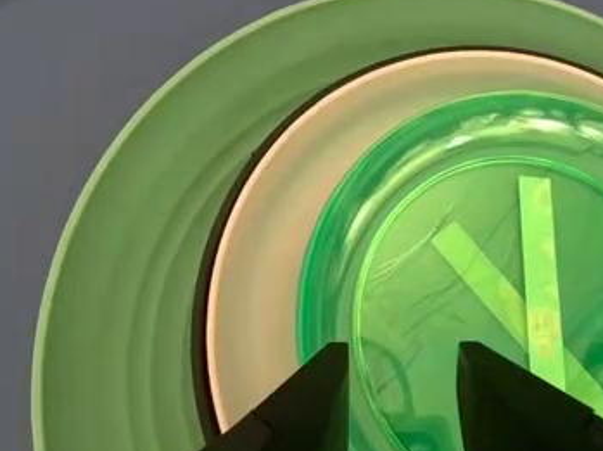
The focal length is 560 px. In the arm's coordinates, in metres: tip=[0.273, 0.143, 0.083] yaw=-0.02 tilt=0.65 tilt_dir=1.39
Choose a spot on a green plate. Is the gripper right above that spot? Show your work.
Green plate: at (114, 405)
Where the gripper would land: (355, 391)
Error right in the picture ≈ -0.073 m
Error up in the picture ≈ -0.004 m
Picture right, in the arm's axes = (cos(yaw), sin(yaw)) = (cos(-0.02), sin(-0.02)) = (1.000, -0.020)
Picture up, in the arm's axes = (-sin(yaw), cos(yaw)) = (0.020, 1.000)
Move = error right × picture right + error up × picture up = -0.073 × (1.000, -0.020) + (-0.004) × (0.020, 1.000) = (-0.073, -0.003) m
New position = tip + move = (0.273, 0.143) + (-0.073, -0.003) = (0.200, 0.140) m
Distance to move = √((-0.073)² + (-0.003)²) = 0.073 m
Lined up (within 0.02 m)? 0.073 ≥ 0.02, so no
